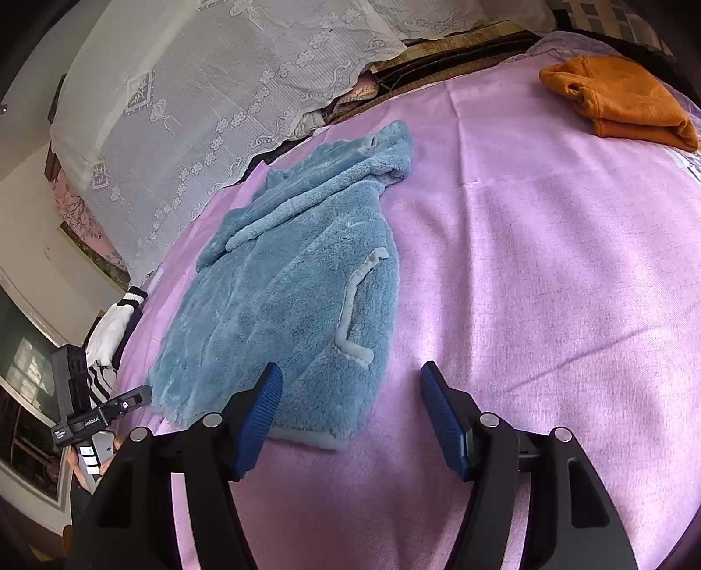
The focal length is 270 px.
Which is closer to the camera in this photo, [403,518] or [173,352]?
[403,518]

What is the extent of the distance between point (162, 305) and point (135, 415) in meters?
0.255

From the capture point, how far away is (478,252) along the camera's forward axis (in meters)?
0.138

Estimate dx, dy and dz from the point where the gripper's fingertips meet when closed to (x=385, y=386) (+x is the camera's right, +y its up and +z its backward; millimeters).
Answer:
(14, -5, 8)

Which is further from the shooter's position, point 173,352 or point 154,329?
point 154,329

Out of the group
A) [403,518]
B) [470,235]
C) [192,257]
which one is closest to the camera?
[403,518]

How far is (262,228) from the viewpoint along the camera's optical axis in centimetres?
31.3

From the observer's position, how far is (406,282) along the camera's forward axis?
155mm

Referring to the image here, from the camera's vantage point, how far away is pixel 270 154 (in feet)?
2.350

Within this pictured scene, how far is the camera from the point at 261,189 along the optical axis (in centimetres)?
45.7

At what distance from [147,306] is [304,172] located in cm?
57.2

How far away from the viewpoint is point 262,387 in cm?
9.7

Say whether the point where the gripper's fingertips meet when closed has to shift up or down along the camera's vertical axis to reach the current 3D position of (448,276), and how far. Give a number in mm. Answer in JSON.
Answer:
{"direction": "up", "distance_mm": 49}

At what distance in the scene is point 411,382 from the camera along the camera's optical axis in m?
0.116

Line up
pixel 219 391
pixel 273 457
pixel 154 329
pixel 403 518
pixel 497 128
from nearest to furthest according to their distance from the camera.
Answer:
pixel 403 518 < pixel 273 457 < pixel 219 391 < pixel 497 128 < pixel 154 329

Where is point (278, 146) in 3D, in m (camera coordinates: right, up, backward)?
(-0.222, 0.456, -0.695)

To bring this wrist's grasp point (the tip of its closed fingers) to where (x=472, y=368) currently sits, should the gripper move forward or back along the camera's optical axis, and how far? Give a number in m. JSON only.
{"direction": "back", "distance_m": 0.025}

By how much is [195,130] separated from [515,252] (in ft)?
3.071

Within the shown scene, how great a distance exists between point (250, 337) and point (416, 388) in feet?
0.424

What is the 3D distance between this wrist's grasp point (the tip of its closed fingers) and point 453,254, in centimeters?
8.7

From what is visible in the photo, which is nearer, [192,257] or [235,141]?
[192,257]

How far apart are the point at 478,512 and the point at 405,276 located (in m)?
0.133

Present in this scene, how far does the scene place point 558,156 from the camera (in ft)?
0.484

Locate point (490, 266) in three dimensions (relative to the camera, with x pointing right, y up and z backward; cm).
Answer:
(7.2, 1.7, -12.9)

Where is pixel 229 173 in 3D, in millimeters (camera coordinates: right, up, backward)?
(-402, 410, -751)

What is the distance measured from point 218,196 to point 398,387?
834 mm

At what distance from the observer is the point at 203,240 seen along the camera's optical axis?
587mm
